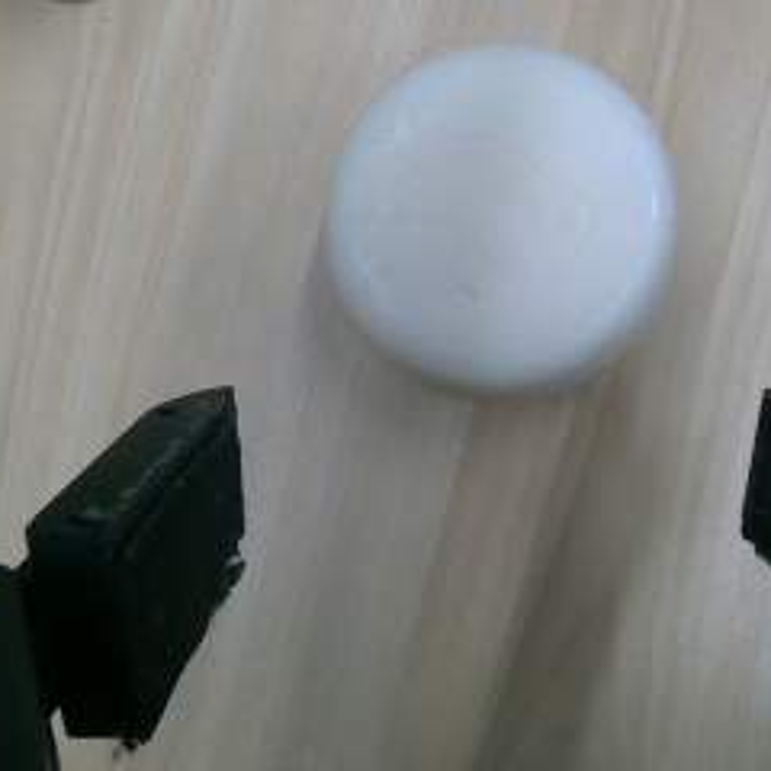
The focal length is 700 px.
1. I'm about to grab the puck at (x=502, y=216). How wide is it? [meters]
0.062 m wide.
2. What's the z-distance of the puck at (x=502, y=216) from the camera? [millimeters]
That's 121 mm.
